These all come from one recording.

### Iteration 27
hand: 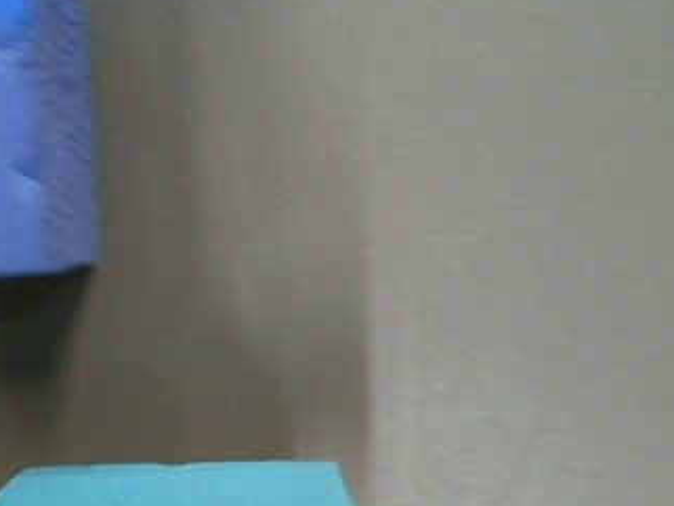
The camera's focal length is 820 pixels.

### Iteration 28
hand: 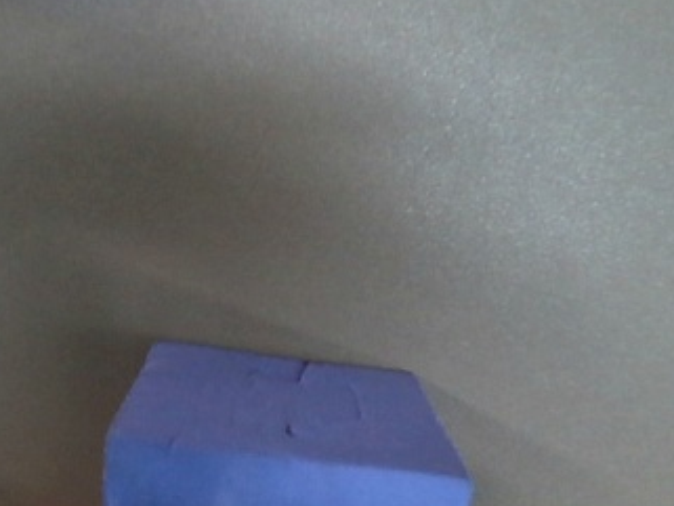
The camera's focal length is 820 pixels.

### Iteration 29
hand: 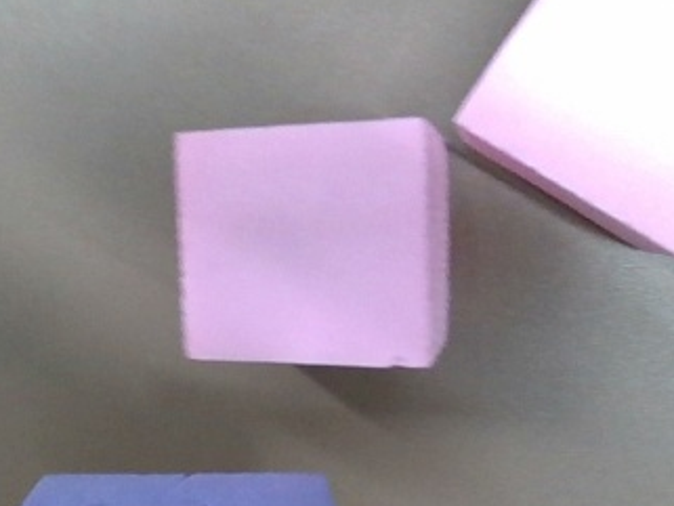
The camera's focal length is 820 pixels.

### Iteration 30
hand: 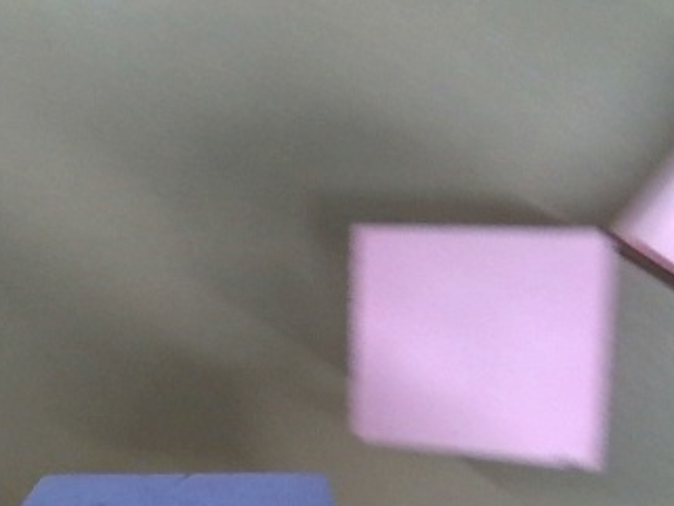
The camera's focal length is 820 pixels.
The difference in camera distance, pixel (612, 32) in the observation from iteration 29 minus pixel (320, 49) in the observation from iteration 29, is -0.075 m.
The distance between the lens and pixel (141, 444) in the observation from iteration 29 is 0.274 m.
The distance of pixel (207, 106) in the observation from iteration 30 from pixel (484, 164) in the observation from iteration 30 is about 0.098 m.
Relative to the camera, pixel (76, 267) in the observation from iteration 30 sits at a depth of 0.305 m.
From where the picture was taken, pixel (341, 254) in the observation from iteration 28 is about 0.186 m away.
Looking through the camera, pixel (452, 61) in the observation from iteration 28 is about 0.182 m away.
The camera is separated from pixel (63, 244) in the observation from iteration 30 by 0.306 m.
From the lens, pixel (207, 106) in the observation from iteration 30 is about 0.293 m away.
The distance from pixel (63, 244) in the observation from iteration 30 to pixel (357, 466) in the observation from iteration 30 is 0.140 m.
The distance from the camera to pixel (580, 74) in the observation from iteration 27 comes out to 0.191 m.
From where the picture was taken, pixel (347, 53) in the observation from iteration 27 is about 0.186 m away.
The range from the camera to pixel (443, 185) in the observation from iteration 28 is 0.186 m.
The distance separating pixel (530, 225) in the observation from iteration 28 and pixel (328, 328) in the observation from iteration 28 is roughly 0.050 m.
